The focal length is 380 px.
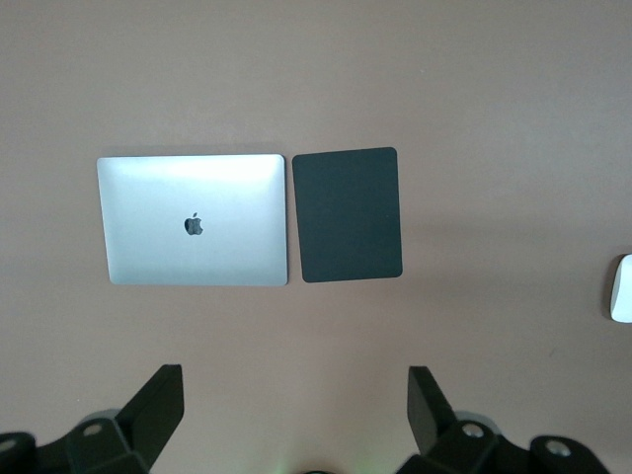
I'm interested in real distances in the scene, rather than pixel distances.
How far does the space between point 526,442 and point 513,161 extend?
0.489 meters

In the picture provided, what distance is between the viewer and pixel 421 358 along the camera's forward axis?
0.650 metres

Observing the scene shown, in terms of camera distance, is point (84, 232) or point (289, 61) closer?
point (289, 61)

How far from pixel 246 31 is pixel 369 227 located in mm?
354

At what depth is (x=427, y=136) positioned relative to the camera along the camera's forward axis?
587 millimetres

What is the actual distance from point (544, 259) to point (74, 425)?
88.0 centimetres

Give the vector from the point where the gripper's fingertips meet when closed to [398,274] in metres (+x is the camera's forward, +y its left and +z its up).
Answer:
(0.462, -0.140, 0.009)

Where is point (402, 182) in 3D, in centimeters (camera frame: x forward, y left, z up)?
(60.0, -13.0, 9.3)

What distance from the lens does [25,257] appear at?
0.653m

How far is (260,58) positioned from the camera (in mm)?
579

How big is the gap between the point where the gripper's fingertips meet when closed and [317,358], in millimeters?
514

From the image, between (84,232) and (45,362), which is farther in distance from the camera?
(45,362)

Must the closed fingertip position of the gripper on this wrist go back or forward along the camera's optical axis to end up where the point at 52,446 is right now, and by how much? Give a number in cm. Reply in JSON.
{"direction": "back", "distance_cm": 5.9}

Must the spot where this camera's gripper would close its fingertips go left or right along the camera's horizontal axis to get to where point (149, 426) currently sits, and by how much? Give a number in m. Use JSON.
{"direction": "left", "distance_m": 0.044}

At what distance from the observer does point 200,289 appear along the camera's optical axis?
2.123 feet

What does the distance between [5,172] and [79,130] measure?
14.9 cm

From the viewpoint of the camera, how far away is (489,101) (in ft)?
1.883

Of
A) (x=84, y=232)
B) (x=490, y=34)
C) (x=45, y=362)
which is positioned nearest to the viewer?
(x=490, y=34)

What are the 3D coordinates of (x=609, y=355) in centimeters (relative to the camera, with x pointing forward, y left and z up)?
(63.3, -48.5, -19.0)

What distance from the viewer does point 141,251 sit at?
63.4 cm

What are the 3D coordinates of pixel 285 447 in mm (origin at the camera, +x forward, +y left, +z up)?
(692, 61, -376)

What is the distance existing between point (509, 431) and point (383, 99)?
0.603 m

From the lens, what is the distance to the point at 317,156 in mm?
600

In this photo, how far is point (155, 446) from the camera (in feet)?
0.409

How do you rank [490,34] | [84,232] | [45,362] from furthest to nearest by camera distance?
[45,362] > [84,232] > [490,34]

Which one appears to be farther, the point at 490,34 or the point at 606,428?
the point at 606,428

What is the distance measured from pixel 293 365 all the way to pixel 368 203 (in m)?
0.306
